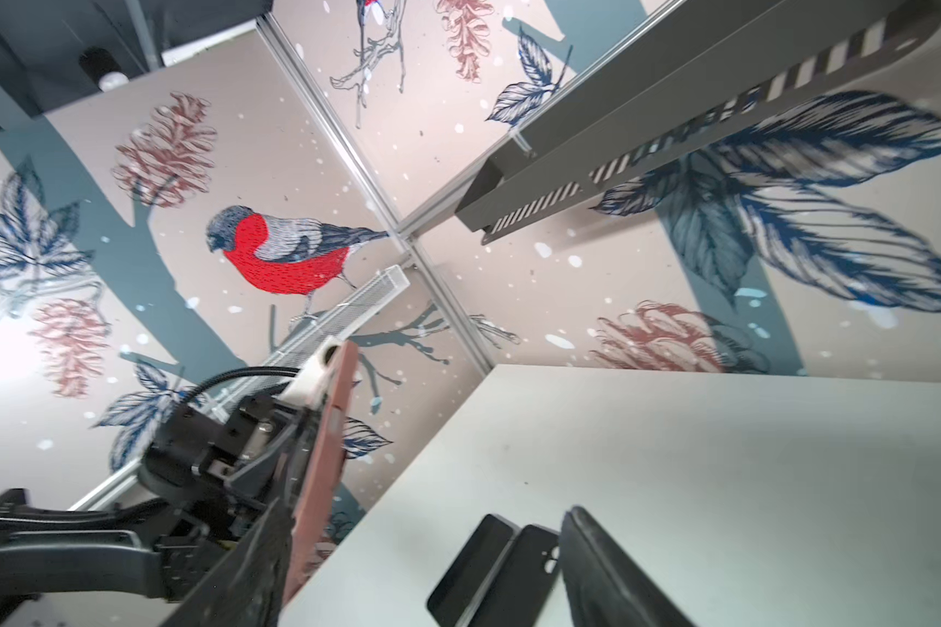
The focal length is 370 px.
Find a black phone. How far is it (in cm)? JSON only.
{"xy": [454, 596], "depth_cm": 48.7}
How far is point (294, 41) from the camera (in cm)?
81.9
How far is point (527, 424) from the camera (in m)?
0.693
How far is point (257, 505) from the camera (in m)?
0.266
